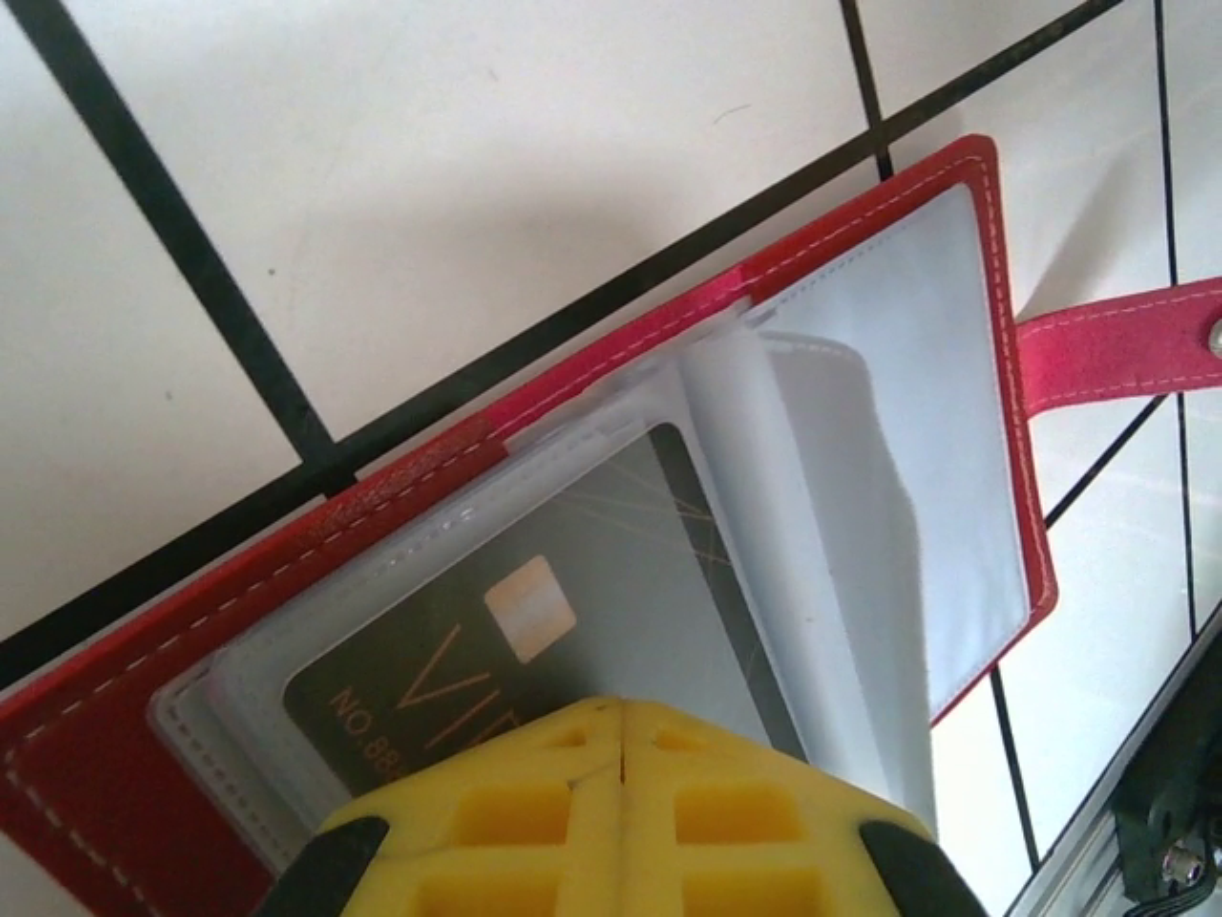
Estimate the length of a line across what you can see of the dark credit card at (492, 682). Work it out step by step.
Physical span: about 6.1 cm
Endpoints: (317, 751), (740, 586)
Span in the image = sqrt((740 - 317)^2 + (751 - 586)^2) = 454 px
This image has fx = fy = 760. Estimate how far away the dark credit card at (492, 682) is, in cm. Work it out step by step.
Depth = focal length * physical span / span in the image = 760 * 6.1 / 454 = 10.2 cm
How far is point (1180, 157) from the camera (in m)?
0.182
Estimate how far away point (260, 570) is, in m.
0.077
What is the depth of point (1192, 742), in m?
0.238
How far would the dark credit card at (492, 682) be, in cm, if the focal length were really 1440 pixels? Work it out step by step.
Depth = focal length * physical span / span in the image = 1440 * 6.1 / 454 = 19.3 cm
